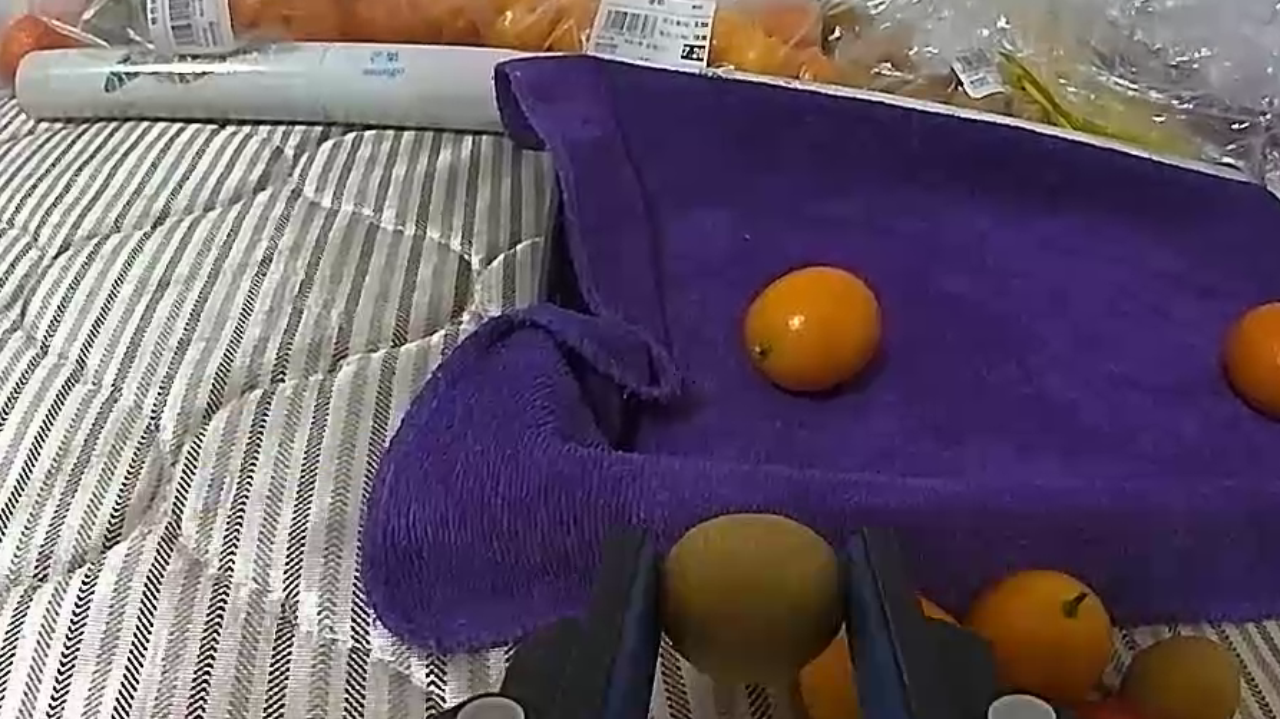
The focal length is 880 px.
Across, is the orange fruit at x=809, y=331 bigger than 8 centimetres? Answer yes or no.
no
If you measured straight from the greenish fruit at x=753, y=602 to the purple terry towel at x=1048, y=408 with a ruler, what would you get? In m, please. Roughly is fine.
approximately 0.17 metres
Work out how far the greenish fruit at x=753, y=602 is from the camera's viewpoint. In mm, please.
approximately 109 millimetres
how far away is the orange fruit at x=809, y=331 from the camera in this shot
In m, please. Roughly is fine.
approximately 0.22 metres
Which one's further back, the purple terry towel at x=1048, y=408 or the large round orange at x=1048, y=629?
the purple terry towel
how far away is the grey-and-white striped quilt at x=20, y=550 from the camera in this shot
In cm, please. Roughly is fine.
approximately 14 centimetres
